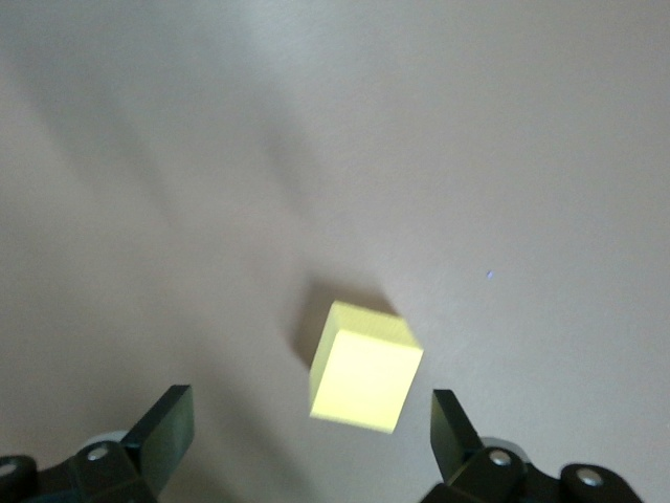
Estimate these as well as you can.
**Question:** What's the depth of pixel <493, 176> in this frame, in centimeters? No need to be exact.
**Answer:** 31 centimeters.

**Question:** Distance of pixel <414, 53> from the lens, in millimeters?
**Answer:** 284 millimeters.

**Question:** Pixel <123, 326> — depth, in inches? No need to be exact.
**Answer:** 12 inches.

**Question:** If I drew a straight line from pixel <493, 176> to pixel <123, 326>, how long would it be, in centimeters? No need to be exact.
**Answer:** 31 centimeters.

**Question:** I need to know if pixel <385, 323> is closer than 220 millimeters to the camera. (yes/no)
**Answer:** No.

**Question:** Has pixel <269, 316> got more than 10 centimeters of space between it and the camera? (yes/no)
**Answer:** Yes.

